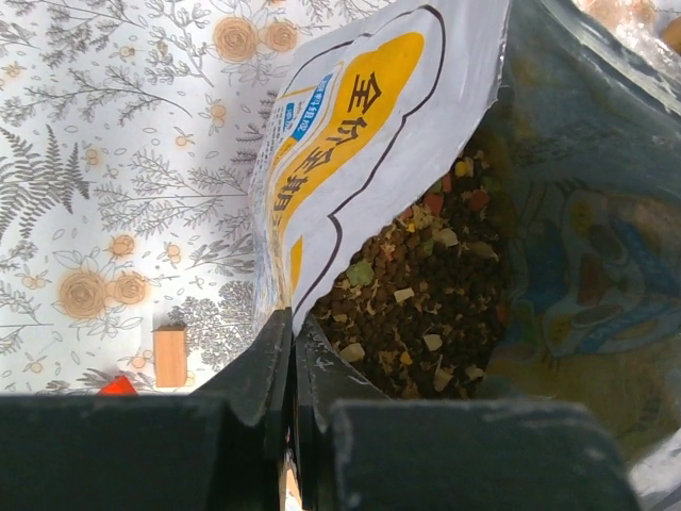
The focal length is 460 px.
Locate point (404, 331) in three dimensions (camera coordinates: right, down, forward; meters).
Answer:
(0.041, 0.049, 0.301)

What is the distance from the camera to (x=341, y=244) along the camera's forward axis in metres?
0.120

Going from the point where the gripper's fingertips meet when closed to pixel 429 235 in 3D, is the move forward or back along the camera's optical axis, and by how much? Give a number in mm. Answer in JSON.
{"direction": "forward", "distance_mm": 161}

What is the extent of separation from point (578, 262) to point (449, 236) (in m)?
0.077

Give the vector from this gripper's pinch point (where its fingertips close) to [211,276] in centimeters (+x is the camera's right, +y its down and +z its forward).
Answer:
(-10.3, -0.1, 26.1)

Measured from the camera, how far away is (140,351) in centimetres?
40.0

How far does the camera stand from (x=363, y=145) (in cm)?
13.3

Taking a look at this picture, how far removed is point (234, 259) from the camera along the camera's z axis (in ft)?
1.354

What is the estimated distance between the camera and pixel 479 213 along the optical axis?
1.043ft

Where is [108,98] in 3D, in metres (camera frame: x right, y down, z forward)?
(-0.204, -0.138, 0.383)

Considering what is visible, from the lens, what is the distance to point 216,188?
0.406 meters

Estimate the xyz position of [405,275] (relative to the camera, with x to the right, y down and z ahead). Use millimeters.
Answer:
(42, 13, 304)

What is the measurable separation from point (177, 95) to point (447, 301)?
28.9 cm

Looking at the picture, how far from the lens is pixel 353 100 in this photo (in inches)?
5.78

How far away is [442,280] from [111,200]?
0.288 metres

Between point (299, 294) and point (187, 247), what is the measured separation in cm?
31.0

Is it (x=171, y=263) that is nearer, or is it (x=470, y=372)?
(x=470, y=372)

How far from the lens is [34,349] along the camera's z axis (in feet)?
1.250

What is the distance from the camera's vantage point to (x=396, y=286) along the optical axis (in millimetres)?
302

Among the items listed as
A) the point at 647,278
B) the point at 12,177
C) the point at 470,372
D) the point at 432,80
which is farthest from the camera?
the point at 12,177

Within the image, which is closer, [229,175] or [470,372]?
[470,372]

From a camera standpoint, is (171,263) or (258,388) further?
(171,263)

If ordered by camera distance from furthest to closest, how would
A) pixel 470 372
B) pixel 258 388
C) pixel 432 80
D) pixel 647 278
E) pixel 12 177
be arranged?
pixel 12 177
pixel 470 372
pixel 647 278
pixel 432 80
pixel 258 388

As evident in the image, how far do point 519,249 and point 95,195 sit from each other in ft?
1.131

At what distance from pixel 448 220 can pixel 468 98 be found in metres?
0.199

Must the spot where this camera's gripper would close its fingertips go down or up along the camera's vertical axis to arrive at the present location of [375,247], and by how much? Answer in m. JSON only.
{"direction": "up", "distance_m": 0.025}

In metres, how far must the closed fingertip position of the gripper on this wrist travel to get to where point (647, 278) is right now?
0.183
